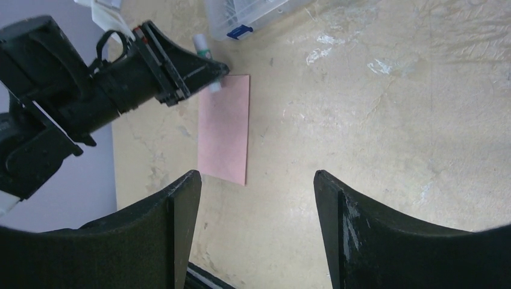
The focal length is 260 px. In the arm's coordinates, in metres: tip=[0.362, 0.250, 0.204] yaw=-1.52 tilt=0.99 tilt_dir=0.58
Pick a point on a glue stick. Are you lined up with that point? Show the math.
Glue stick: pixel (199, 38)
Going straight down, the gripper lands at: (359, 170)
Error right in the image: about -0.208 m
Error up in the image: about 0.183 m
Image right, in the arm's axes = (cos(yaw), sin(yaw)) = (cos(-1.52), sin(-1.52)) = (0.051, -0.999)
Image up, in the arm's axes = (-sin(yaw), cos(yaw)) = (0.999, 0.051)
Move = error right * image right + error up * image up = -0.208 * (0.051, -0.999) + 0.183 * (0.999, 0.051) = (0.172, 0.217) m
Goal = tip + move = (0.362, 0.250) + (0.172, 0.217) = (0.534, 0.467) m
Distance to move = sqrt(0.172^2 + 0.217^2) = 0.277 m
Lined up (within 0.02 m)? 0.277 >= 0.02, so no
